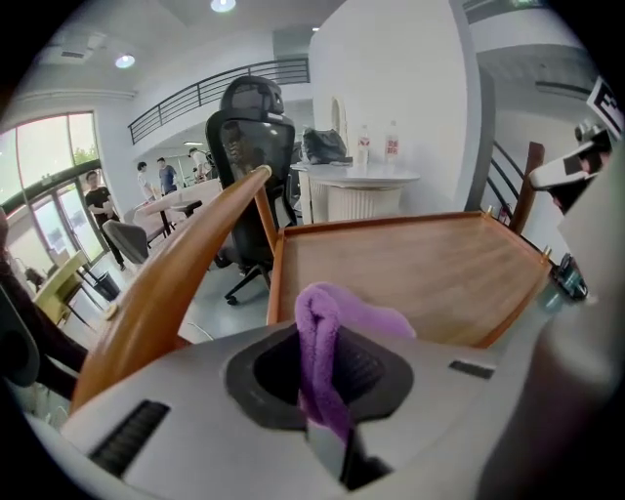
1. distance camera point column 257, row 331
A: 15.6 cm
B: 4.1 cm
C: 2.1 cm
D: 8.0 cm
D
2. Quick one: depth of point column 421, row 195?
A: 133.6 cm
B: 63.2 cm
B
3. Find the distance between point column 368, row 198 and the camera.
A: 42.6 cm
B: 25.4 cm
A
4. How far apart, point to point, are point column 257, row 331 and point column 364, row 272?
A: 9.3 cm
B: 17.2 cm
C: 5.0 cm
B
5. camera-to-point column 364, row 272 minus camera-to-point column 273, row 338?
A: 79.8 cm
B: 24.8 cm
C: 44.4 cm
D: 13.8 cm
D
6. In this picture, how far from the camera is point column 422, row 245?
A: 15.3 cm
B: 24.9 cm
B
